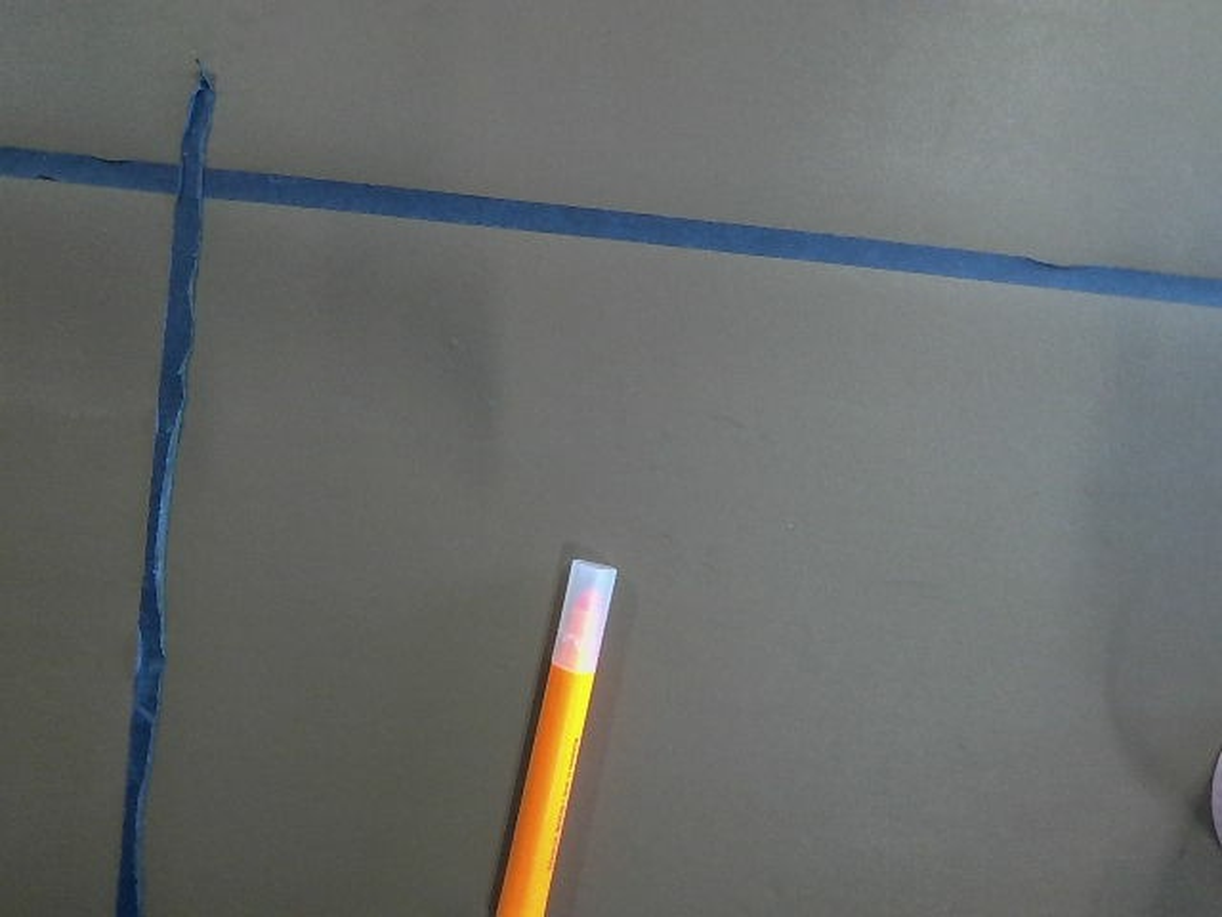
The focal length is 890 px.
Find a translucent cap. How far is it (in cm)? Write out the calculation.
Pixel: (592, 581)
Opposite edges: (572, 669), (595, 564)
Span in the image = √((595 − 572)² + (669 − 564)²) = 107 px
Real span ≈ 3.6 cm
Depth = focal length × real span / span in the image = 890 × 3.6 / 107 = 29.9 cm
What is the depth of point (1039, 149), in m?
0.32
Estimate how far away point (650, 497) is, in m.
0.31
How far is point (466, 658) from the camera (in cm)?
30.6
